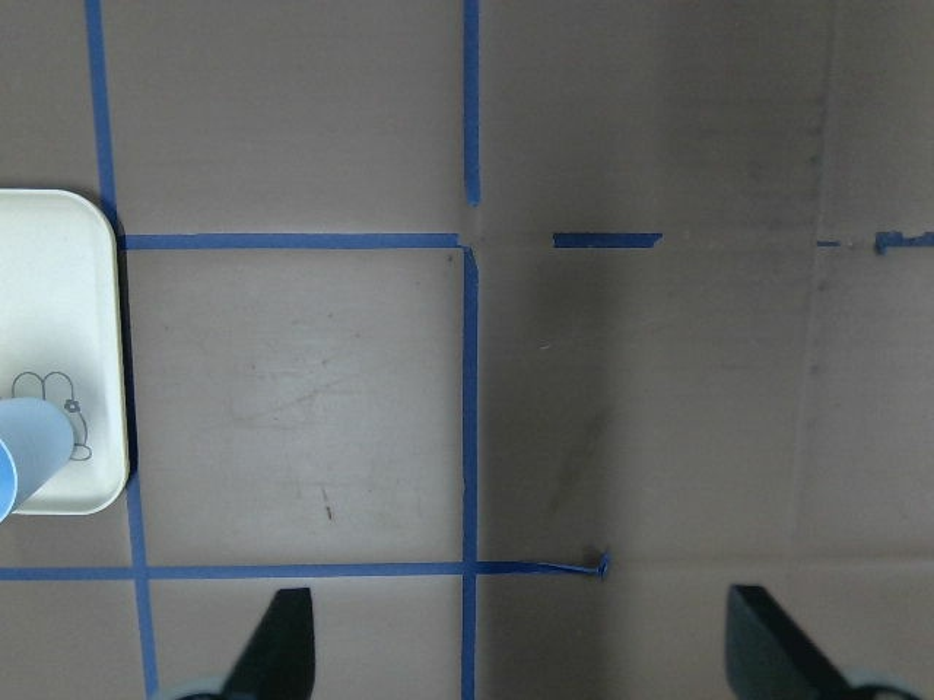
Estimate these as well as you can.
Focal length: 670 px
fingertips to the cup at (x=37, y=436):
39.3 centimetres
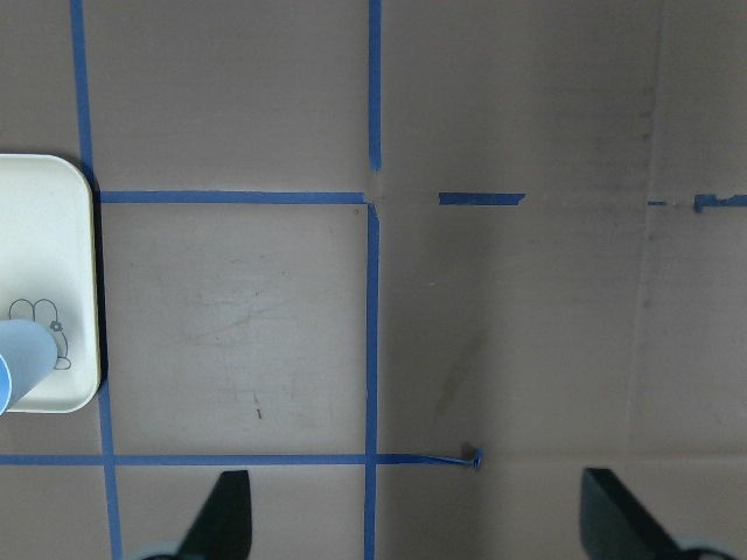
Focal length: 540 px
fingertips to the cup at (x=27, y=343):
40.4 centimetres
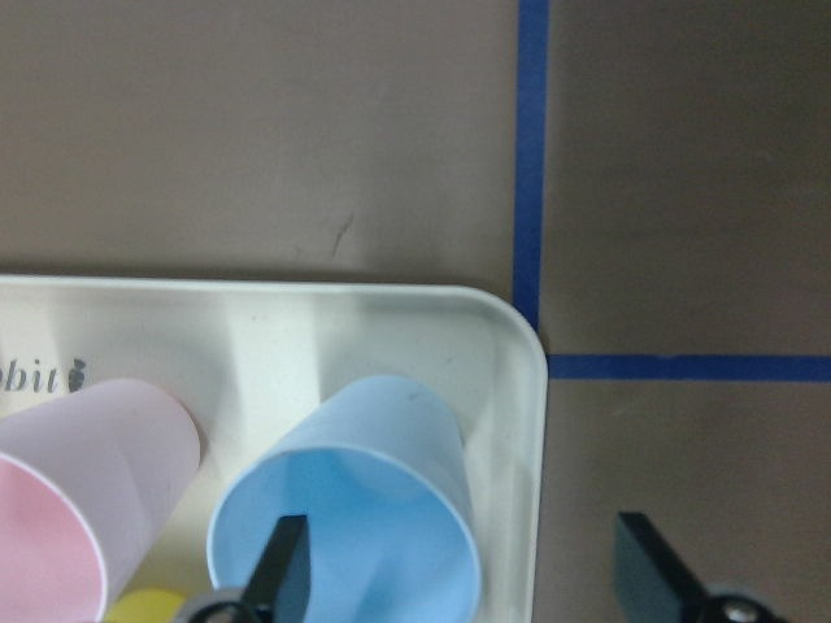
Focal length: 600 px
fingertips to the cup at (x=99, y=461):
11.6 centimetres
